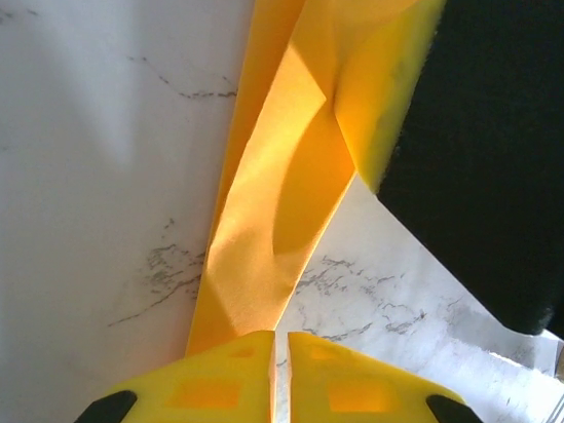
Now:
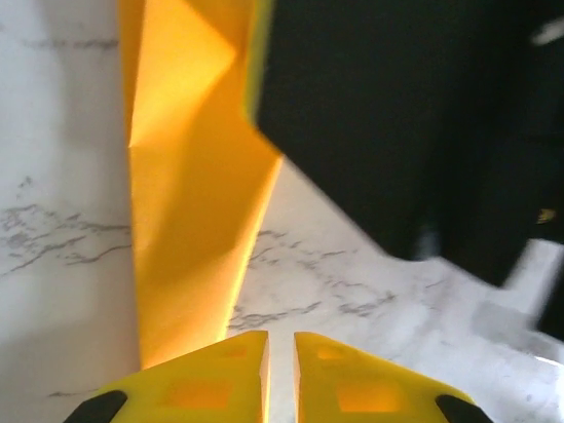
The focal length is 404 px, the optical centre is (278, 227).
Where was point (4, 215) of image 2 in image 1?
[151, 255]
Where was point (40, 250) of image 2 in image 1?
[174, 285]
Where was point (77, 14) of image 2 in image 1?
[223, 68]
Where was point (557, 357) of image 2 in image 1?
[532, 363]
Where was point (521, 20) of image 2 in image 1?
out of view
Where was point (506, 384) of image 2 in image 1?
[495, 388]
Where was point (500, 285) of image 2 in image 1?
moved
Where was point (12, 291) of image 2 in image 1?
[150, 324]
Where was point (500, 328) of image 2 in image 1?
[496, 339]
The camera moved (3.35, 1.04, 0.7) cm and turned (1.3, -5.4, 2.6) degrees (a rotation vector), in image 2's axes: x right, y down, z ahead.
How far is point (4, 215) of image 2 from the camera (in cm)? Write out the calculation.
Same point in image 1: (151, 255)
Lens distortion: small
Corrected for the turn = (151, 255) rotated by (-1.3, 5.4, -2.6) degrees = (193, 268)
Disparity in x = 193 - 4 = 189 px
Pixels from centre = 193 - 278 = -85 px
Depth = (focal length × move right - pixels from centre × move ahead) / disparity = (404 × 3.35 - (-85) × 0.7) / 189 = (1353.4 - (-59.5)) / 189 = 1412.9 / 189 = 7.5 cm
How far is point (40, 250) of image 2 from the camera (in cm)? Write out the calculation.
Same point in image 1: (174, 285)
Lens distortion: small
Corrected for the turn = (174, 285) rotated by (-1.3, 5.4, -2.6) degrees = (216, 297)
Disparity in x = 216 - 40 = 176 px
Pixels from centre = 216 - 278 = -62 px
Depth = (focal length × move right - pixels from centre × move ahead) / disparity = (404 × 3.35 - (-62) × 0.7) / 176 = (1353.4 - (-43.4)) / 176 = 1396.8 / 176 = 7.9 cm
